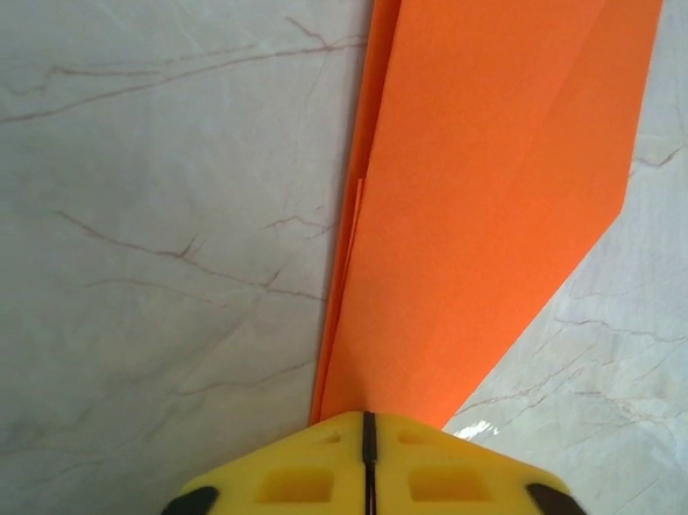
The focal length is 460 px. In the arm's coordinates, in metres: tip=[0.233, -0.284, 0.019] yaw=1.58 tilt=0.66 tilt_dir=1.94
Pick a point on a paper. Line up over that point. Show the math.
Paper: pixel (489, 193)
Where the gripper would land: (360, 429)
Error right in the image ≈ 0.032 m
Error up in the image ≈ 0.047 m
Image right, in the arm's axes = (cos(yaw), sin(yaw)) = (cos(1.58), sin(1.58)) = (-0.009, 1.000)
Image up, in the arm's axes = (-sin(yaw), cos(yaw)) = (-1.000, -0.009)
Move = error right × image right + error up × image up = 0.032 × (-0.009, 1.000) + 0.047 × (-1.000, -0.009) = (-0.047, 0.032) m
New position = tip + move = (0.233, -0.284) + (-0.047, 0.032) = (0.186, -0.252) m
Length of the move = √((-0.047)² + 0.032²) = 0.057 m
Lined up before moving (within 0.02 m)? 0.057 ≥ 0.02, so no
